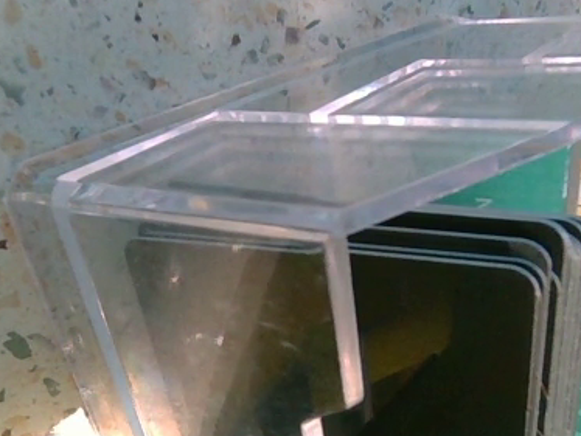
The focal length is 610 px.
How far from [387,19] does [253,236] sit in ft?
0.23

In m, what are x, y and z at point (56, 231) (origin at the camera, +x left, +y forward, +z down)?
(0.031, 0.079, 0.002)

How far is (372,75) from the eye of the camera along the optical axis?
107 mm

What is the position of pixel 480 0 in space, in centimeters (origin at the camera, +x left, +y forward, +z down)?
(-4.1, 13.6, -4.6)

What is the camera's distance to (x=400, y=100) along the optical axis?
0.10 metres

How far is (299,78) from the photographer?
0.11 m

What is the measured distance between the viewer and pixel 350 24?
11.4 cm

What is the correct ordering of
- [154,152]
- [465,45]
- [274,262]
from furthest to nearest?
1. [465,45]
2. [154,152]
3. [274,262]

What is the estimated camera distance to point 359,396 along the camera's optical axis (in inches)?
2.87

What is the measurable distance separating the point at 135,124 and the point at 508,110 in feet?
0.17

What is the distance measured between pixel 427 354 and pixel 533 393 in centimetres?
1.2

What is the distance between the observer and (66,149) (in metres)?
0.09

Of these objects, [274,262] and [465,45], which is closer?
[274,262]

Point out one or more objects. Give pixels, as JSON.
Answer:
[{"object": "clear plastic box", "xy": [278, 168]}]

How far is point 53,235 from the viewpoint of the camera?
80 millimetres

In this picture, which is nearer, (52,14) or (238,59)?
(52,14)

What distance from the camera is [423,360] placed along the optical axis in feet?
0.24

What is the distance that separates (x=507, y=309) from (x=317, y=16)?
0.212 ft
